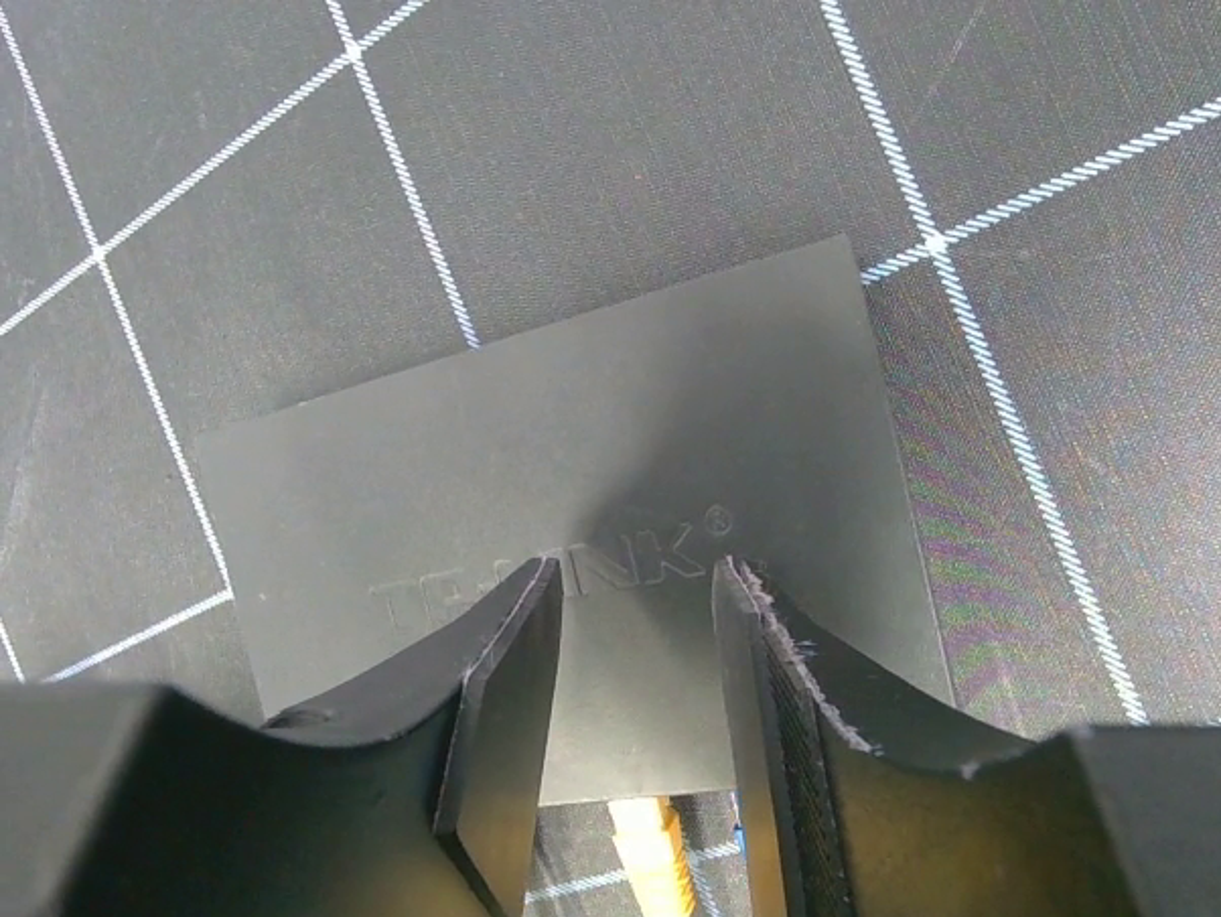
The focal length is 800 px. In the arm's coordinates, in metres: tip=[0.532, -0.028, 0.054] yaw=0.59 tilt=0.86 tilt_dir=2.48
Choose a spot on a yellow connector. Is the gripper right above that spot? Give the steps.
Yellow connector: at (645, 840)
Spot straight below the gripper: (654, 573)
Offset right in the image ≈ -0.007 m
Offset up in the image ≈ -0.065 m
Image right, in the arm's axes = (cos(yaw), sin(yaw)) = (cos(0.59), sin(0.59)) = (0.831, 0.556)
Image up, in the arm's axes = (-sin(yaw), cos(yaw)) = (-0.556, 0.831)
Move = offset right * image right + offset up * image up = -0.007 * (0.831, 0.556) + (-0.065) * (-0.556, 0.831) = (0.030, -0.058) m
New position = tip + move = (0.532, -0.028) + (0.030, -0.058) = (0.562, -0.086) m
Length of the move = sqrt(0.030^2 + (-0.058)^2) = 0.065 m
Lined up (within 0.02 m)? 0.065 >= 0.02, so no
